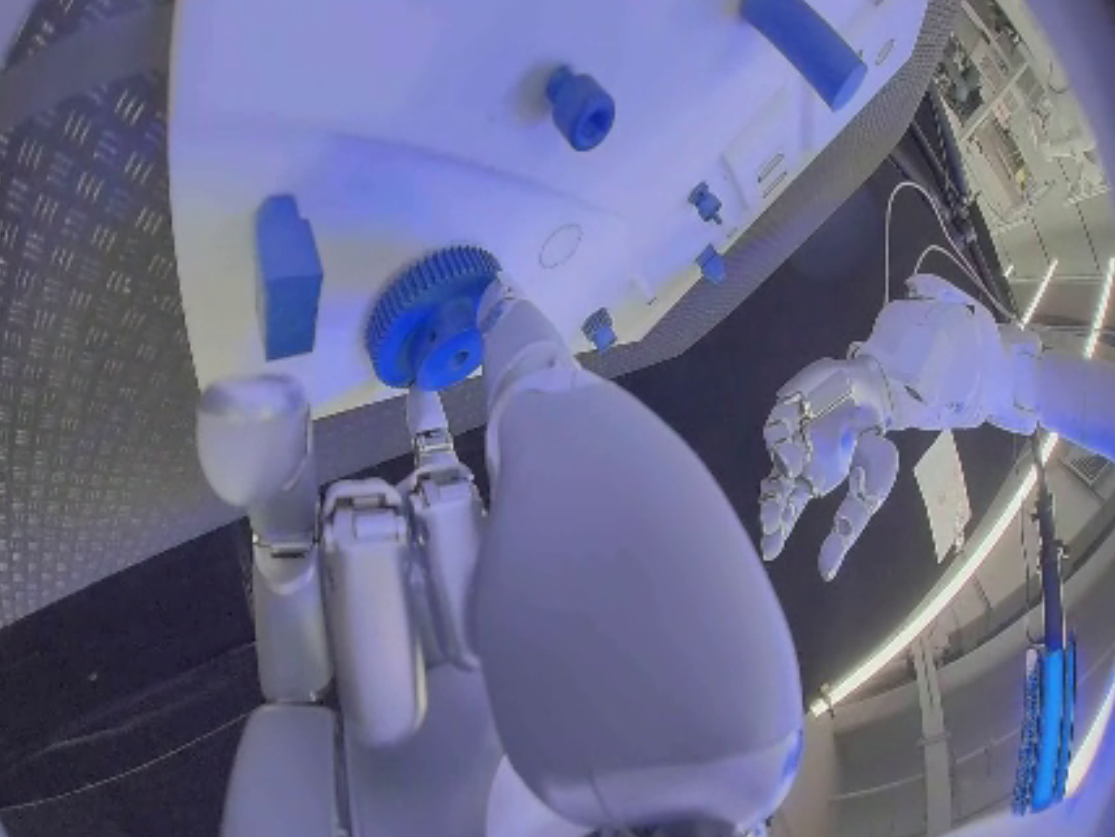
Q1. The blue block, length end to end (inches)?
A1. About 1.3 inches.

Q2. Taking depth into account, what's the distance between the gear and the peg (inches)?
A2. About 3.0 inches.

